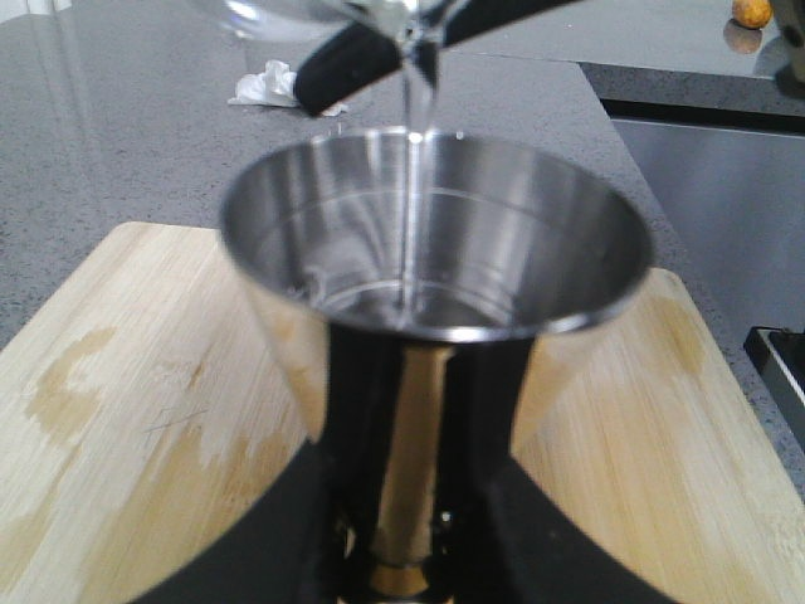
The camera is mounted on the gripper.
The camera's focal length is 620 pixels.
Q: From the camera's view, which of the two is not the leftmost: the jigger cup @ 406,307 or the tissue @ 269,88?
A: the jigger cup
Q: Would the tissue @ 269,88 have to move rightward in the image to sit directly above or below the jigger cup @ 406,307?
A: yes
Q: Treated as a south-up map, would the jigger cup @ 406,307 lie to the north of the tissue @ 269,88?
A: yes
